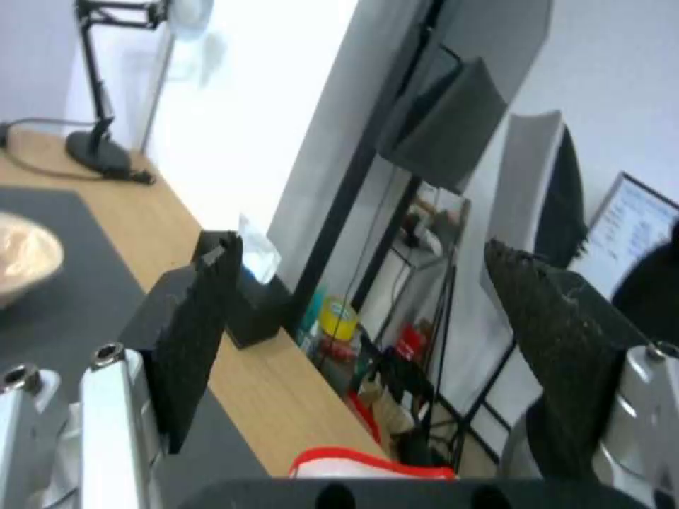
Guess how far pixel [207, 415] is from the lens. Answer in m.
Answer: roughly 0.569m
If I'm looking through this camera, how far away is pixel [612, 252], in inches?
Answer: roughly 75.6in
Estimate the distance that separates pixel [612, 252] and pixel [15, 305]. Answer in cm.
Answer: roughly 246.9cm
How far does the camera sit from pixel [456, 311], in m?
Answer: roughly 2.780m
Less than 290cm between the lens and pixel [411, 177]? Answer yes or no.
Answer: yes
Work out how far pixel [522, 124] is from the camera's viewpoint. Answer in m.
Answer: roughly 1.455m
